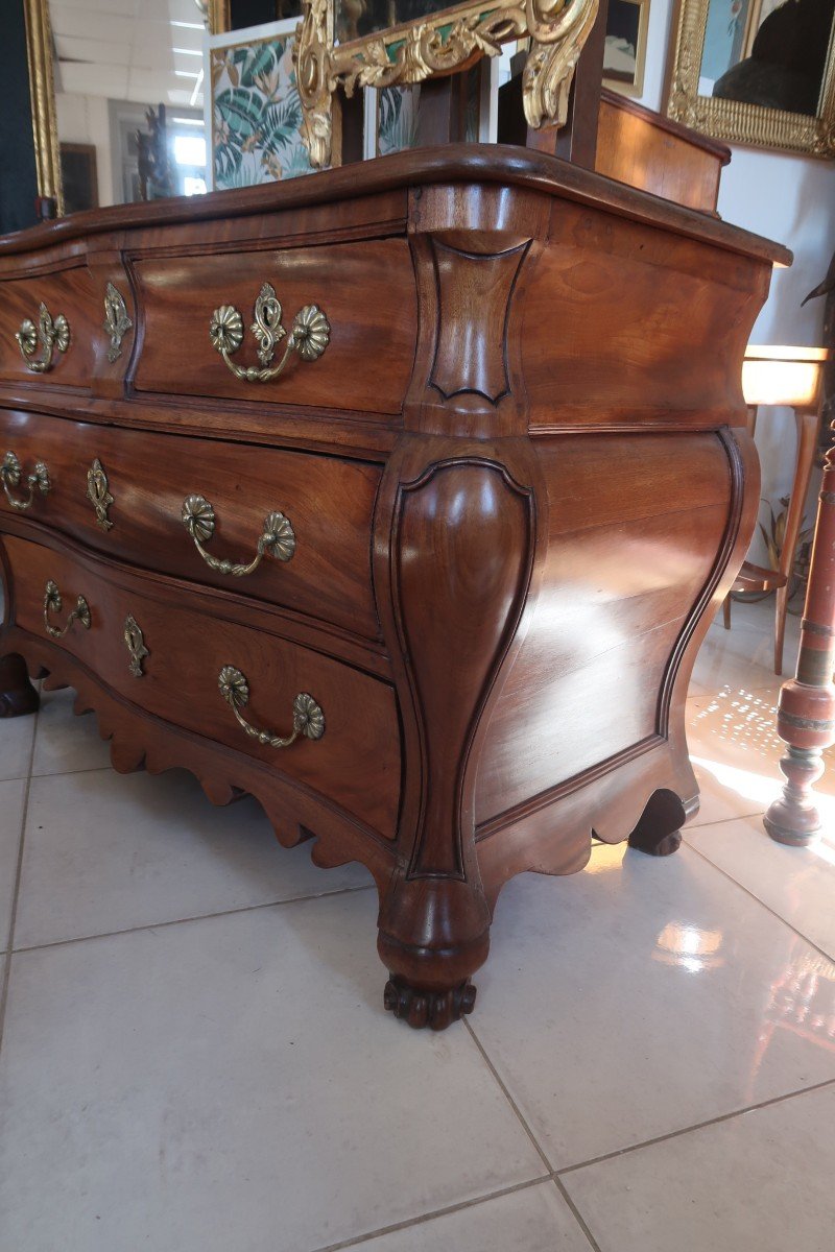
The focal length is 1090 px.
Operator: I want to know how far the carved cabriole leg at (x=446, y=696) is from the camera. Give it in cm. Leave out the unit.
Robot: 117.9
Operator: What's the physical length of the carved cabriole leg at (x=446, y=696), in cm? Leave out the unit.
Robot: 61.5
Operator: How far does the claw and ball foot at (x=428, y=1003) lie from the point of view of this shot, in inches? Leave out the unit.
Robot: 50.9
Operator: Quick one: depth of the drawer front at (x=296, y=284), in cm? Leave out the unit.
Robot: 123.3
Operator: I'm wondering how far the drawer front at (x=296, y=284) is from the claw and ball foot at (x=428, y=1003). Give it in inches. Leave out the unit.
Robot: 33.4
